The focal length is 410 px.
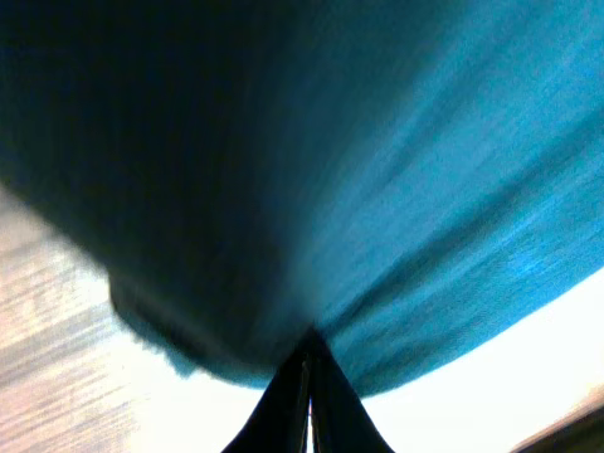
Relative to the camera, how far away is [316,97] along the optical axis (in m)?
0.079

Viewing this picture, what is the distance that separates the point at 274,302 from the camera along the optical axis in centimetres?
11.1

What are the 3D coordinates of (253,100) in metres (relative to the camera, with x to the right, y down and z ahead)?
(-0.009, -0.023, 0.076)

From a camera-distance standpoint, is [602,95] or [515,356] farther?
[515,356]

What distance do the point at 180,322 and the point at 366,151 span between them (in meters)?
0.063

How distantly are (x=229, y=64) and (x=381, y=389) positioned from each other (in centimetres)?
14.0

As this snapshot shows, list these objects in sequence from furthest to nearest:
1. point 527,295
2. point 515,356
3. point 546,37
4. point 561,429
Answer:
point 561,429 > point 515,356 > point 527,295 > point 546,37

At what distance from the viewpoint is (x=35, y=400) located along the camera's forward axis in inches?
4.33

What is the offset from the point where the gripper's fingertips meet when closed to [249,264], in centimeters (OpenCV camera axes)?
(-1.4, -2.5, 0.5)

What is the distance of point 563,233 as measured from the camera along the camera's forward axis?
0.136 meters

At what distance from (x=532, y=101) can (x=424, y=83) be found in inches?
1.30

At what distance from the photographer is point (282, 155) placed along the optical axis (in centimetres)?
8.4

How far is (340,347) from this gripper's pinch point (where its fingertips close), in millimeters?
42

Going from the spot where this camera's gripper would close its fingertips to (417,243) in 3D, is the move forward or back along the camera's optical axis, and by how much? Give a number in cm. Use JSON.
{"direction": "forward", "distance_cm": 2.1}

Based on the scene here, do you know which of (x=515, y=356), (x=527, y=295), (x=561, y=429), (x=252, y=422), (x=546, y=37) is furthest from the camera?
(x=561, y=429)

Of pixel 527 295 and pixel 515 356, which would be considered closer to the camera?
pixel 527 295

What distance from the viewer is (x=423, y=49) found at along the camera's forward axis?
0.264 feet

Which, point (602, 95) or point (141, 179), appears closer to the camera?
point (141, 179)

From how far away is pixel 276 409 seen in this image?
65 millimetres

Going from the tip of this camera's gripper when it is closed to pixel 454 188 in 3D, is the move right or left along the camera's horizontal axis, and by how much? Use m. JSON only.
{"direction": "right", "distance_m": 0.039}

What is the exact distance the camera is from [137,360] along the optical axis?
0.364 ft

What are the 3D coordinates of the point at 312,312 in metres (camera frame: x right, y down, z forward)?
(0.003, 0.025, 0.119)

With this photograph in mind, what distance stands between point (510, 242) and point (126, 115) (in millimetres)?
116

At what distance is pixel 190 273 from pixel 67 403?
57mm

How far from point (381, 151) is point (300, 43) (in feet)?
0.102

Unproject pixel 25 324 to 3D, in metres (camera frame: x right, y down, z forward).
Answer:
(-0.063, 0.022, 0.094)

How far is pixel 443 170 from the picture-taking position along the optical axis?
0.337ft
